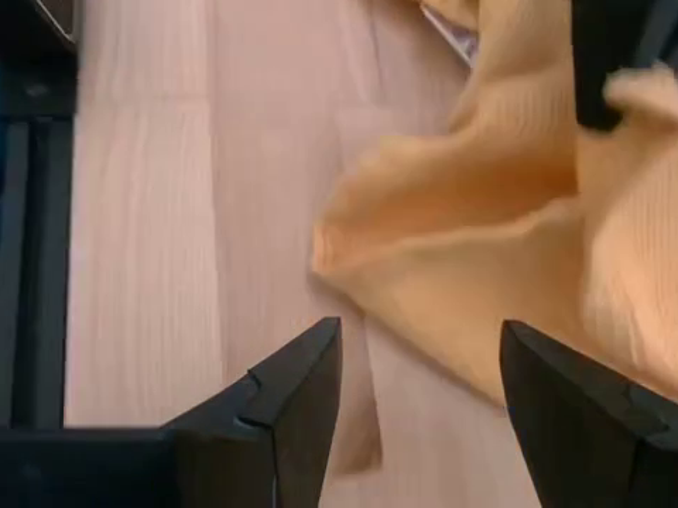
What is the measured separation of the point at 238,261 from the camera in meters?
0.157

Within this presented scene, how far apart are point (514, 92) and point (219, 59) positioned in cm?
11.1

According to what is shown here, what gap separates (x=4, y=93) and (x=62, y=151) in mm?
27

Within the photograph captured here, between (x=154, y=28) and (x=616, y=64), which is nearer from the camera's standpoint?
(x=616, y=64)

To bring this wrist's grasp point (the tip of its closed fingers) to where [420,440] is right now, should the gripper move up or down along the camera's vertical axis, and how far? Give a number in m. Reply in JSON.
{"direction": "down", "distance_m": 0.041}

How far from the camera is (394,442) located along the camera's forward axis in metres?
0.144

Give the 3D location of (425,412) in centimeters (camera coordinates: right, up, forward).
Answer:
(2.8, -5.2, 14.7)

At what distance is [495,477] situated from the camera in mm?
143

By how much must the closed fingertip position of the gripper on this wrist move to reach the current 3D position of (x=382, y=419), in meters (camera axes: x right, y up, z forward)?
(-0.007, -0.034, 0.038)

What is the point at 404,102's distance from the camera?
0.184 meters

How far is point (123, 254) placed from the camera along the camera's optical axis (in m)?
0.155

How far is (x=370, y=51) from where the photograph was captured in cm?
19.0

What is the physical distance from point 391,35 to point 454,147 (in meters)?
0.073

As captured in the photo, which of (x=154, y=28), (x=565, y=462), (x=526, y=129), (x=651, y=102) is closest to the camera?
(x=565, y=462)

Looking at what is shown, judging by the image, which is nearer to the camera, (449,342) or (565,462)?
(565,462)

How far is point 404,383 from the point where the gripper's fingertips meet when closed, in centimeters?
4.8

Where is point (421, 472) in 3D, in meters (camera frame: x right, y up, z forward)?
(0.026, -0.069, 0.142)

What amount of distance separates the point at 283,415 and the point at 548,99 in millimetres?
132

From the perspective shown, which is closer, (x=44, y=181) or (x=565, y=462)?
(x=565, y=462)

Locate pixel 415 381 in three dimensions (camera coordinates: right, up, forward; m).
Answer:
(0.026, -0.042, 0.150)

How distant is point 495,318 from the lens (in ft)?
0.494

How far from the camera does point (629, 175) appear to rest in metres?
0.125

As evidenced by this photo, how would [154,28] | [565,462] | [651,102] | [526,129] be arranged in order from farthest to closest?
[154,28] → [526,129] → [651,102] → [565,462]

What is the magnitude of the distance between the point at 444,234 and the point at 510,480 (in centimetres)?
8.3

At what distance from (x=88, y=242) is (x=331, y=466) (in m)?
0.105

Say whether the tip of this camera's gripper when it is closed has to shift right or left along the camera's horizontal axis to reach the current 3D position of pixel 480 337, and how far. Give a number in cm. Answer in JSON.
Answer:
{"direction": "right", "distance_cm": 2.7}

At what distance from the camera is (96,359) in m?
0.144
